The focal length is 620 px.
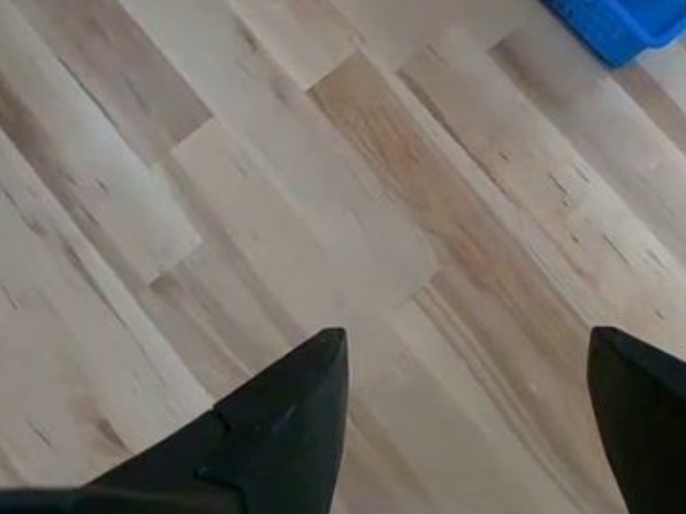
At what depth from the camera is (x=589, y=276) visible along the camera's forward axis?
304mm

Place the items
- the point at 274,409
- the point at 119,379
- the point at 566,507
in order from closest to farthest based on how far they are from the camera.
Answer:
the point at 274,409 → the point at 566,507 → the point at 119,379

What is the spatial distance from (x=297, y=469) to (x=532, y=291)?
0.818 ft

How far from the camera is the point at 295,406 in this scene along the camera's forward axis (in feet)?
0.254

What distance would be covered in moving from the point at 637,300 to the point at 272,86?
220mm

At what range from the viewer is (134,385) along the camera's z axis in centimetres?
31.2

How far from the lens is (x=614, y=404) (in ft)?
0.299

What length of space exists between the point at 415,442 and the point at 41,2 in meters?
0.303

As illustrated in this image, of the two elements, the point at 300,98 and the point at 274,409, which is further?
the point at 300,98

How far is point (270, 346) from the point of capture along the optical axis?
31.0 cm

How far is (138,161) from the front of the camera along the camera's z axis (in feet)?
1.085

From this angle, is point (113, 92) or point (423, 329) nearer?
point (423, 329)

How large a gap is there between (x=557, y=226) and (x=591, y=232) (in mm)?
18

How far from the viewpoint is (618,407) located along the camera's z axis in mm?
90

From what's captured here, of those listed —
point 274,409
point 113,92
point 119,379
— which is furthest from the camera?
point 113,92

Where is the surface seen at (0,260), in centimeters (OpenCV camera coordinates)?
(-16.7, 0.2, 32.7)

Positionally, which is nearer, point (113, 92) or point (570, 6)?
point (570, 6)

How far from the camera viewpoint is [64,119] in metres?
0.337

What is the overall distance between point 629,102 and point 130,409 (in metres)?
0.299

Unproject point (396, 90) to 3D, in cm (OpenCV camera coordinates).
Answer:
(2.9, -8.9, 32.7)

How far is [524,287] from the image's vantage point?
1.003 ft

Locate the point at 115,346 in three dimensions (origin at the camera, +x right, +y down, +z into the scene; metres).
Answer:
(-0.109, 0.043, 0.316)

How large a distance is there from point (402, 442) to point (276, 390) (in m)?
0.231
